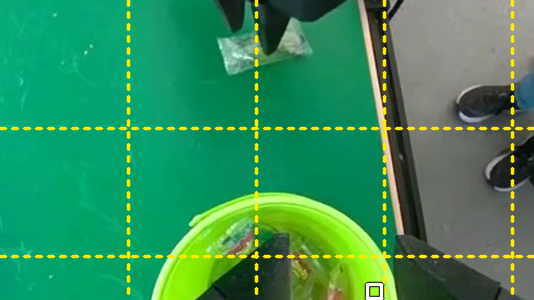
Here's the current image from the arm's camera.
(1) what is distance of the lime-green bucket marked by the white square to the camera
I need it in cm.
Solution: 26.7 cm
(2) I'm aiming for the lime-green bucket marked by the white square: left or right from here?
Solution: Right
